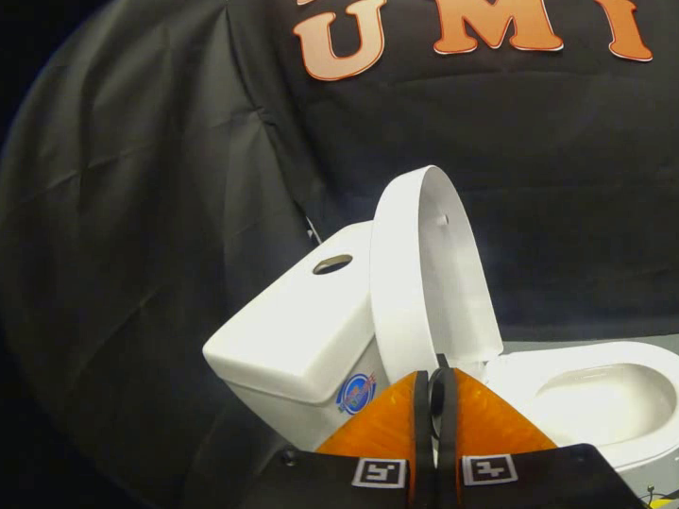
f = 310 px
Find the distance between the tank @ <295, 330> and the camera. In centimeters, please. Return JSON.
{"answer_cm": 24.9}
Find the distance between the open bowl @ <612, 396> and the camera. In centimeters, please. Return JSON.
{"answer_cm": 35.8}
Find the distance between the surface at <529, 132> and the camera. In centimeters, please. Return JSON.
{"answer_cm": 71.3}
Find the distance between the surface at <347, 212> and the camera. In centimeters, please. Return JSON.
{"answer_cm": 113.9}
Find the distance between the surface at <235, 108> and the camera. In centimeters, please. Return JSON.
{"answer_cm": 97.7}
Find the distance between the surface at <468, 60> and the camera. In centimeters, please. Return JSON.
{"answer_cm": 68.2}
